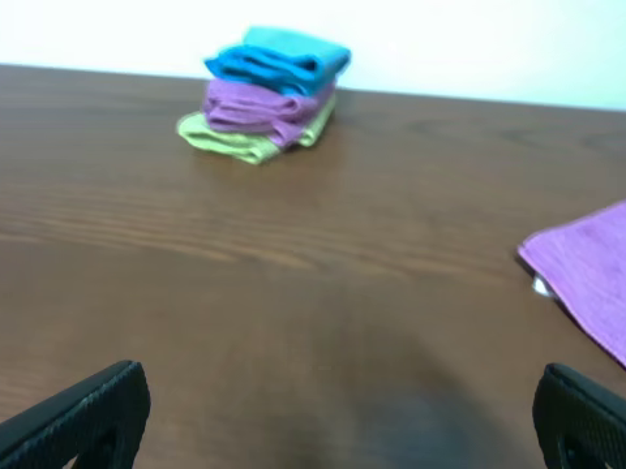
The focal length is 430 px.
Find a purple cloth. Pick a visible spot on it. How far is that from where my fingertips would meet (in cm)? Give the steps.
Where the fingertips would meet: pixel (333, 385), depth ≈ 9.5 cm
Purple cloth: pixel (244, 108), depth ≈ 42.2 cm
Forward = object depth - fingertip depth = 42.2 - 9.5 = 32.7 cm
Right of the fingertips ≈ -9.2 cm
Down from the fingertips ≈ -16.0 cm
Distance = √(forward² + right² + down²) = √(32.7² + (-9.2)² + (-16.0)²) = 37.5 cm
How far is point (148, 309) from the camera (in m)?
0.290
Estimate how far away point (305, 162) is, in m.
0.443
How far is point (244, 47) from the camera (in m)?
0.419
